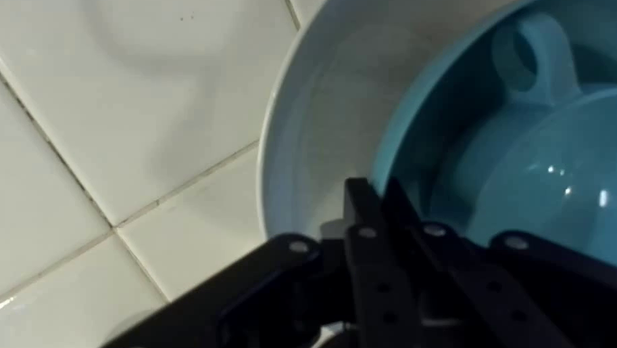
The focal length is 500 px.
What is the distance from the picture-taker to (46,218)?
193mm

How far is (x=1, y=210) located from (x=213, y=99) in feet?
0.302

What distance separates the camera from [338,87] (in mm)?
221

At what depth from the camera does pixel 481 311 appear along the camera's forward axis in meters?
0.093

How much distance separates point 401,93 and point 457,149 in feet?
0.224

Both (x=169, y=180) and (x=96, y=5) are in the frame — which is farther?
(x=169, y=180)

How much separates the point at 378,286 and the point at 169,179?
134 mm

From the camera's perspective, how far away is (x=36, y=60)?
0.564 feet

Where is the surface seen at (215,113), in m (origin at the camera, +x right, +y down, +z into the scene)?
(-0.040, -0.026, 0.209)

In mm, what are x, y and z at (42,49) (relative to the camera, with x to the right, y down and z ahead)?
(-96, -45, 171)

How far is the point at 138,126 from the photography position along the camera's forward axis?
0.197 meters

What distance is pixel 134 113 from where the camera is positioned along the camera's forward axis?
0.194 meters

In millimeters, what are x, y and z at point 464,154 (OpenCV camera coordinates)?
(55, -7, 177)

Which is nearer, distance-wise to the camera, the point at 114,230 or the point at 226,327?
the point at 226,327

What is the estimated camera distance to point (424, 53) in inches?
9.39

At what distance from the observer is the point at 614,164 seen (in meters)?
0.195

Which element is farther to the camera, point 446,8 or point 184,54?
point 446,8

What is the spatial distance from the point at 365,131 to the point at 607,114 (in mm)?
97

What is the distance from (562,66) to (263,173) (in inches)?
4.30

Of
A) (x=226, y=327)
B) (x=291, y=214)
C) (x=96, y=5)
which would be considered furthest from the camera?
(x=291, y=214)

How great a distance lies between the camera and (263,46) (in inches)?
8.22

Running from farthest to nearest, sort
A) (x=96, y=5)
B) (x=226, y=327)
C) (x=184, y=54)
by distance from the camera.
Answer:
(x=184, y=54) > (x=96, y=5) > (x=226, y=327)
